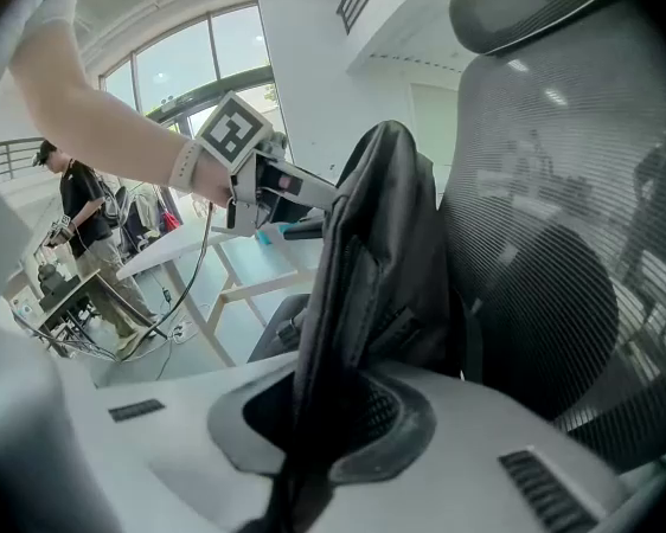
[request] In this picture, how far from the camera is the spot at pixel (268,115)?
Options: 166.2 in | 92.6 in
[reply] 92.6 in
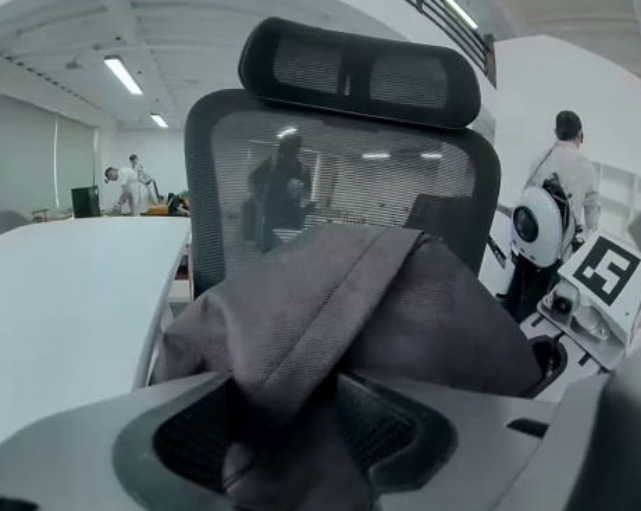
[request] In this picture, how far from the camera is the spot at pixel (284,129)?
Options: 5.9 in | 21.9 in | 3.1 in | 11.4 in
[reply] 11.4 in
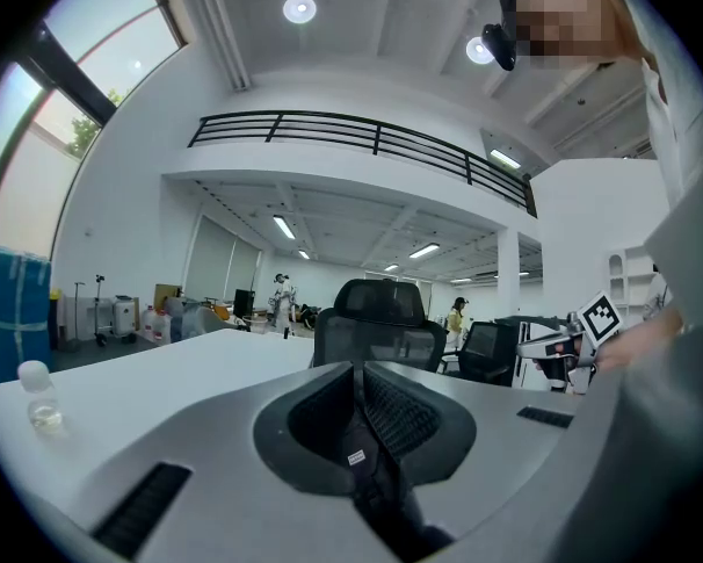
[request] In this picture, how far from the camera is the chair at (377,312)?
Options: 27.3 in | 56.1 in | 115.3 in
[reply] 27.3 in
